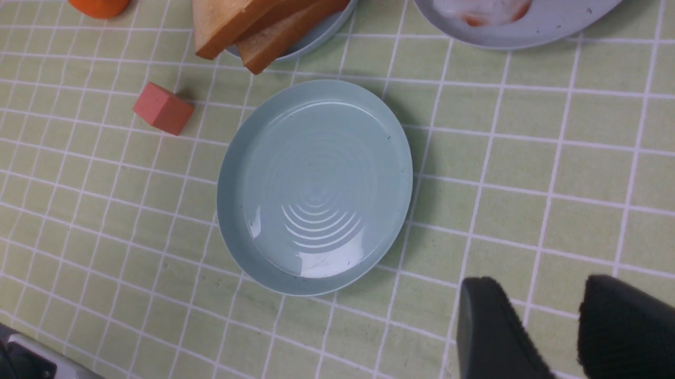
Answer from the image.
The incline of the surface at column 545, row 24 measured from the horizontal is 1°.
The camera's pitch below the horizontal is 62°.
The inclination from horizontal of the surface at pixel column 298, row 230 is 0°.
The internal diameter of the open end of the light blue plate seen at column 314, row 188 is 18 cm.
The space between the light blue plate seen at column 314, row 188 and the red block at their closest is 8 cm.
